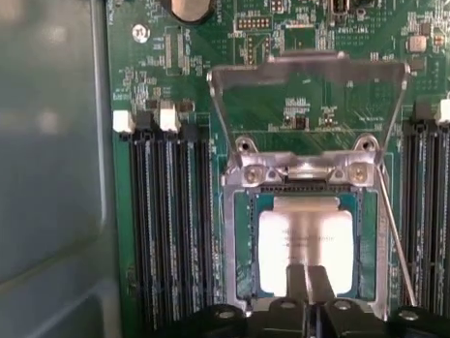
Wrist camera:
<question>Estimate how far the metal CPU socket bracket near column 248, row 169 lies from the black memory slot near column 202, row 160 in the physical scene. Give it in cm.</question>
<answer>2.2cm</answer>
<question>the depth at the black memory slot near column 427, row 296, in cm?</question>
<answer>17.4cm</answer>
